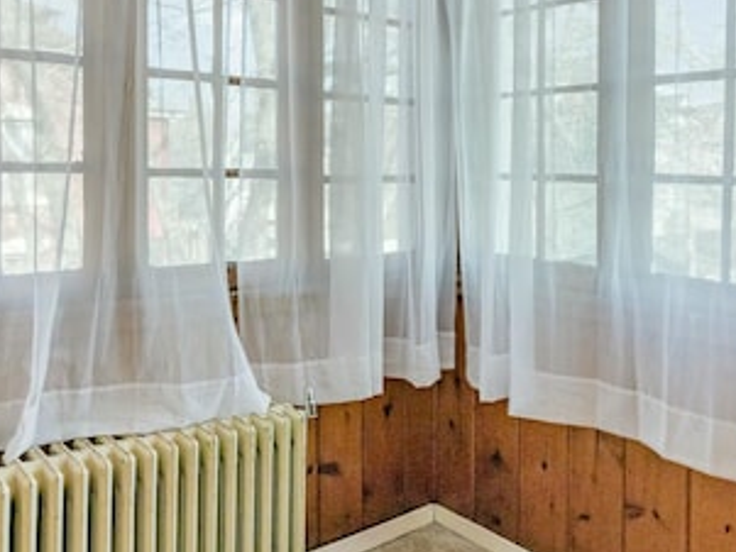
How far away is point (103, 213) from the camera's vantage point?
176 centimetres

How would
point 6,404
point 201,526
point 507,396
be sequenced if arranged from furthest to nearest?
point 507,396 > point 201,526 > point 6,404

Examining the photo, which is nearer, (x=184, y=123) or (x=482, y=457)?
(x=184, y=123)

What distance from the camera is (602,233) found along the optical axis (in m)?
2.06

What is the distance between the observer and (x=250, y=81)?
1.99m

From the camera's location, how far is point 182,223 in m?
1.88

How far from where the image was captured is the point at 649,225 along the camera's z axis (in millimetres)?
1947

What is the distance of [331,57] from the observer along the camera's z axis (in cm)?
214

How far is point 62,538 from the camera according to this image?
5.66 ft

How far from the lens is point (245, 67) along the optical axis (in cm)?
198

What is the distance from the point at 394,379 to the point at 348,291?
1.83ft

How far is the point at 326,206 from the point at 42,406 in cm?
94

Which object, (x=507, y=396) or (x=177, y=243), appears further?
(x=507, y=396)

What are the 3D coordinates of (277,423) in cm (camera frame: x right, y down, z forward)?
(-25, 40, 206)

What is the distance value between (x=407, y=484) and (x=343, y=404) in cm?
47

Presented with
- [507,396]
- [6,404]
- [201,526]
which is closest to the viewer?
[6,404]

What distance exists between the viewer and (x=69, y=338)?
1.76 m

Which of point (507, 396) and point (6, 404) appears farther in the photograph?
point (507, 396)

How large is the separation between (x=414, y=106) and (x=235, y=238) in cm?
78

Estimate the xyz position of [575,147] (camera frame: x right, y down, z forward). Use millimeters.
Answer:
(619, -388, 2102)

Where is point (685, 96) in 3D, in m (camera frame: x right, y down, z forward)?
(0.83, -0.47, 1.83)

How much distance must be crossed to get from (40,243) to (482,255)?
1.34 metres

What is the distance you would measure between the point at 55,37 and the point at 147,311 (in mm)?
698
